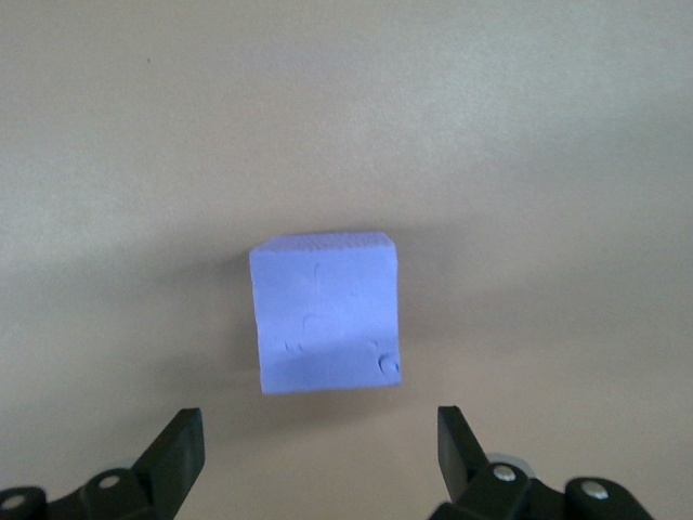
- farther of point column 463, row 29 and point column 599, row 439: point column 599, row 439
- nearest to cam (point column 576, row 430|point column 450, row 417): point column 450, row 417
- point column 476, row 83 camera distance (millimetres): 207
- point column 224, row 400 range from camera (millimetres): 237
